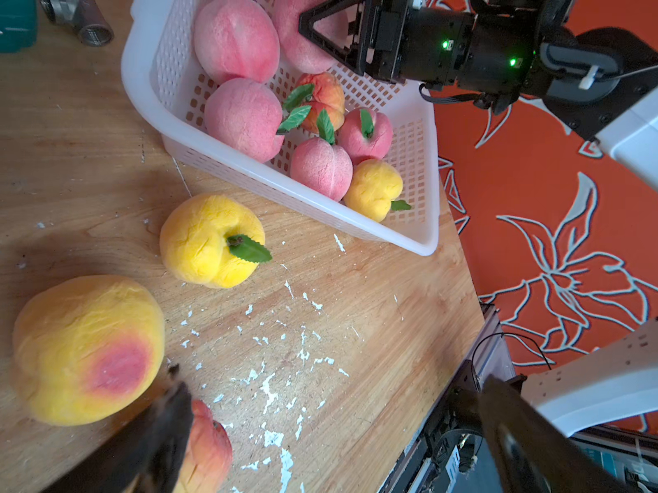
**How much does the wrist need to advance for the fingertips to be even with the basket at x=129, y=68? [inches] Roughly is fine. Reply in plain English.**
The gripper's remaining advance to be level with the basket at x=129, y=68 is 5 inches.

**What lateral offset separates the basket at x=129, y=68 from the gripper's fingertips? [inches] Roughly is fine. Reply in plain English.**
The lateral shift required before the jaws line up with the basket at x=129, y=68 is 4 inches left.

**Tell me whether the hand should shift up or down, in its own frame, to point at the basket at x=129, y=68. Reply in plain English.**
To aim directly at the basket at x=129, y=68, the end effector must shift, in its own frame, up.

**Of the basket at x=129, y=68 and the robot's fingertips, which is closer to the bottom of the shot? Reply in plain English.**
The robot's fingertips are closer to the bottom edge than the basket at x=129, y=68.

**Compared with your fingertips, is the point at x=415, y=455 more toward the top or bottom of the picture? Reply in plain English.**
The point at x=415, y=455 is nearer the bottom of the picture than the fingertips.

